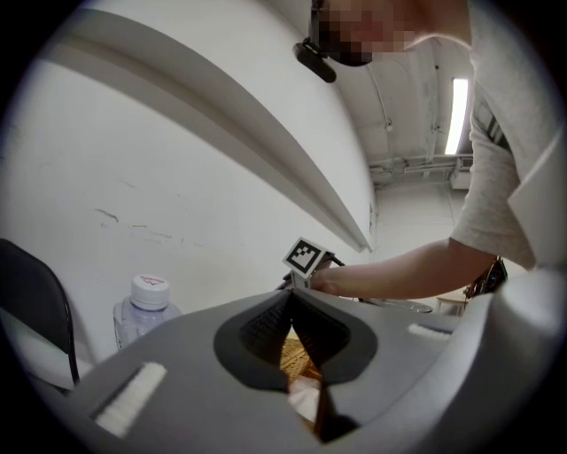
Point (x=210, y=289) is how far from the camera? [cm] 39.9 centimetres
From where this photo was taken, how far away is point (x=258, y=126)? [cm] 45.8 centimetres
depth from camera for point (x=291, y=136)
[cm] 47.7 centimetres
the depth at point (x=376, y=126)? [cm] 147.4 centimetres
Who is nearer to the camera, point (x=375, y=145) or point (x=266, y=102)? point (x=266, y=102)
